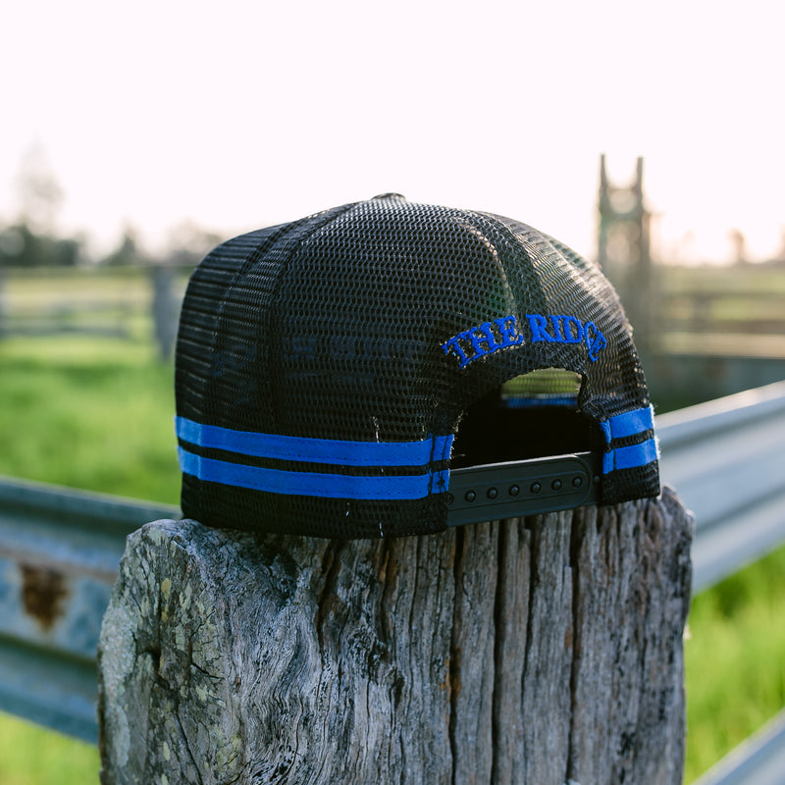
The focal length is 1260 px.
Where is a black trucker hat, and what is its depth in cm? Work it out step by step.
Position in the image: (403, 375)
Edges: (176, 375), (643, 379)
Size in the image = sqrt((643 - 176)^2 + (379 - 375)^2) = 467 px
Real size ≈ 19.0 cm
Distance = focal length * real size / size in the image = 1260 * 19.0 / 467 = 51.3 cm
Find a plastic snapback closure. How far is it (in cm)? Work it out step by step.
Position in the image: (522, 488)
Edges: (449, 499), (599, 474)
Size in the image = sqrt((599 - 449)^2 + (499 - 474)^2) = 152 px
Real size ≈ 6.3 cm
Distance = focal length * real size / size in the image = 1260 * 6.3 / 152 = 52.2 cm
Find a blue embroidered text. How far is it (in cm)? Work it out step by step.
Position in the image: (514, 336)
Edges: (442, 345), (599, 330)
Size in the image = sqrt((599 - 442)^2 + (345 - 330)^2) = 158 px
Real size ≈ 6.3 cm
Distance = focal length * real size / size in the image = 1260 * 6.3 / 158 = 50.2 cm
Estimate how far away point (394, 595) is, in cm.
52.4
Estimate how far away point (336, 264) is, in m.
0.509
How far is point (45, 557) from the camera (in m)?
0.654
